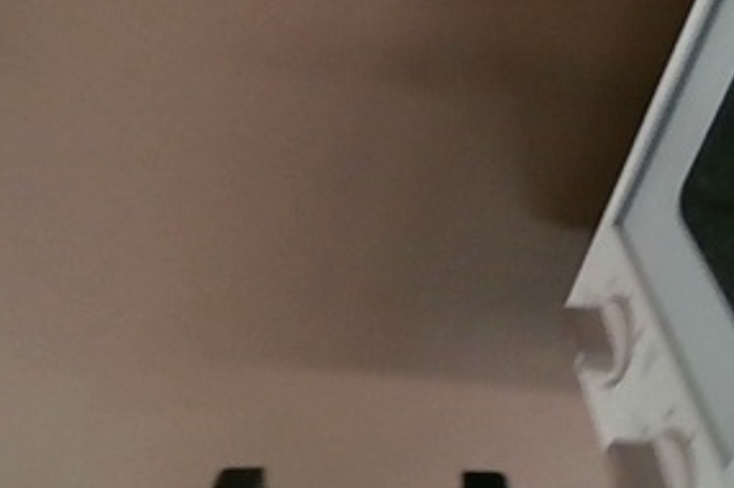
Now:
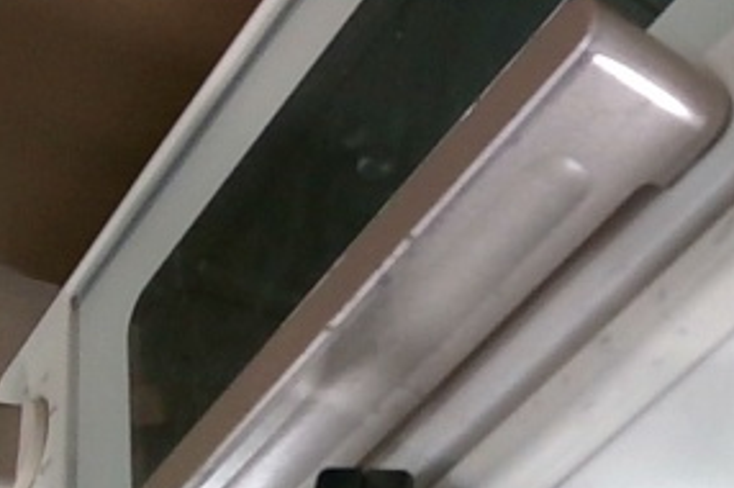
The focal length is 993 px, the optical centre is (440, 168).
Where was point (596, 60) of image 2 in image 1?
out of view
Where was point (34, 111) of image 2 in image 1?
[556, 87]
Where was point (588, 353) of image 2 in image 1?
out of view
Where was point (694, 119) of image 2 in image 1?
out of view
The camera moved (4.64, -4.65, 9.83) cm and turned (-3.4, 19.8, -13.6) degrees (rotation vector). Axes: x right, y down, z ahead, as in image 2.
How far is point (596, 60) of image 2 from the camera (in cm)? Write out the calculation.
Match in image 1: out of view, so can't triangulate
Estimated depth ~ 12.6 cm
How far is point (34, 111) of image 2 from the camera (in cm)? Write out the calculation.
Match in image 1: (556, 87)
Lens distortion: small
With the camera's turn undone = (556, 87) rotated by (3.4, -19.8, 13.6) degrees = (235, 14)
Shift in x = 235 - 34 = 201 px
Pixels from centre = 235 - 440 = -205 px
Depth = (focal length * move right - pixels from centre * move ahead) / shift = (993 * 4.64 - (-205) * 9.83) / 201 = (4607.52 - (-2015.15)) / 201 = 6622.67 / 201 = 32.9 cm
